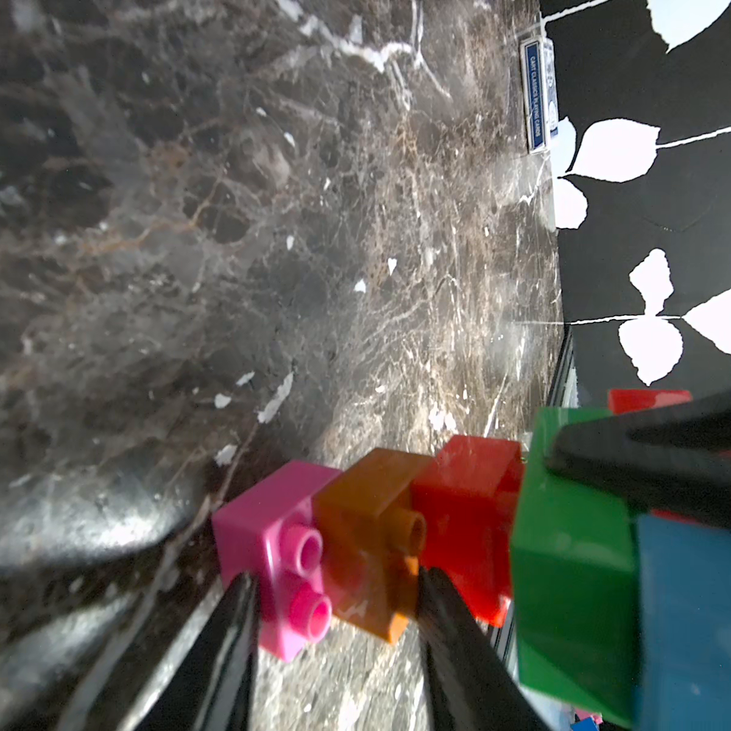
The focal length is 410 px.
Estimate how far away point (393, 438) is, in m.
0.177
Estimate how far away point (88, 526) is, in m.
0.079
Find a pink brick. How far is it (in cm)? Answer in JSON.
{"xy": [268, 539], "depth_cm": 9.1}
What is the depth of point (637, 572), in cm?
6.6
